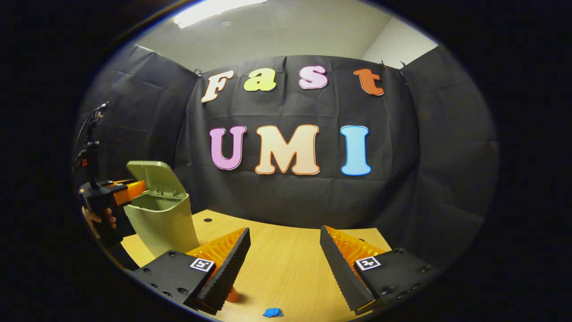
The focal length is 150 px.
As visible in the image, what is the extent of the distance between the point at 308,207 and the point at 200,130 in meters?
0.904

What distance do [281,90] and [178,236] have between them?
0.941m

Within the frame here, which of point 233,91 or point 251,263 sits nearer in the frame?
point 251,263

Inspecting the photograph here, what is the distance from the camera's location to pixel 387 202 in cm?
61.5

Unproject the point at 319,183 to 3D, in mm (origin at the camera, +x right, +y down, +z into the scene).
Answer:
(177, 43, 689)

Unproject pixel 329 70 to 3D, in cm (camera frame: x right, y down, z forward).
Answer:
(30.0, -76.1, 68.3)

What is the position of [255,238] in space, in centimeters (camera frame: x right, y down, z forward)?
(-12.0, 32.0, 59.2)

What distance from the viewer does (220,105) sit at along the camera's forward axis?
860mm

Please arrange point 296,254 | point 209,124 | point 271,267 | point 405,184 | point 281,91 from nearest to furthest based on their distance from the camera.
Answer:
point 271,267
point 296,254
point 405,184
point 281,91
point 209,124

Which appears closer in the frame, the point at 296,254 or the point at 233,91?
the point at 296,254

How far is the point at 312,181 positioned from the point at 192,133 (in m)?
0.944

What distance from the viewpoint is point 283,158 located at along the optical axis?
733mm

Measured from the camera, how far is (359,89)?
25.08 inches

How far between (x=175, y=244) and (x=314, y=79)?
1.096 meters

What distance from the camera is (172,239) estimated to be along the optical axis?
10.61 inches

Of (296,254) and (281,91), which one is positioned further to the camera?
(281,91)

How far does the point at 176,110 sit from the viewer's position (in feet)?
2.840

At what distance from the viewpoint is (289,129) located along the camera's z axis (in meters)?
0.730

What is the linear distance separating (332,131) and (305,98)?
0.274 metres

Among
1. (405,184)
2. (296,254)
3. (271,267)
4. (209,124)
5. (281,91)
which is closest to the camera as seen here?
(271,267)

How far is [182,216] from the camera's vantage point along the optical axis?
0.330m

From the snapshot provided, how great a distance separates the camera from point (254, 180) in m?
0.784

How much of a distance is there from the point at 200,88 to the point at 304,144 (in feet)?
3.642
